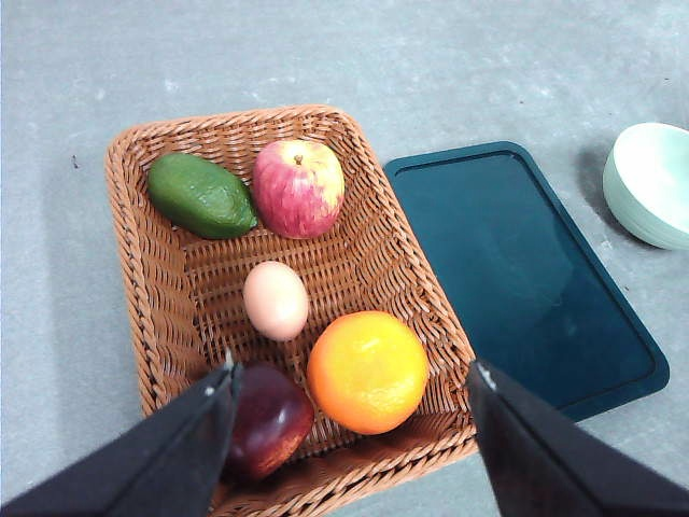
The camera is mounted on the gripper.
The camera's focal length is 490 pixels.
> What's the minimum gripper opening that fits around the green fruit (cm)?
5.2
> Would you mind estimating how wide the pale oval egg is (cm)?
4.3
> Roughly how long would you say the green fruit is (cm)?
8.4
